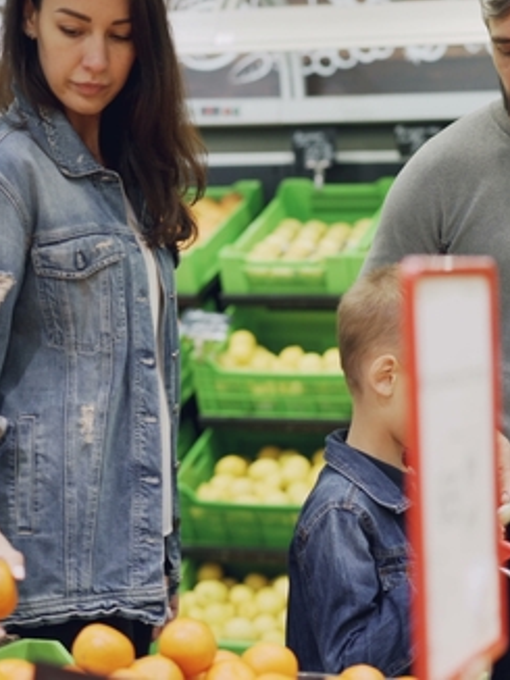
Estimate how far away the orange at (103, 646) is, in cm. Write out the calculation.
Edges: (71, 649), (134, 649)
Actual size ~ 7.9 cm
Apparent size = 134 - 71 = 63 px
Focal length ~ 1500 px
Depth = focal length * actual size / apparent size = 1500 * 7.9 / 63 = 188.1 cm
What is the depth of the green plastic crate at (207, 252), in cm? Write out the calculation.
Edges: (256, 179), (179, 296)
Actual size ~ 44.3 cm
Apparent size = sqrt((256 - 179)**2 + (296 - 179)**2) = 140 px
Depth = focal length * actual size / apparent size = 1500 * 44.3 / 140 = 474.6 cm
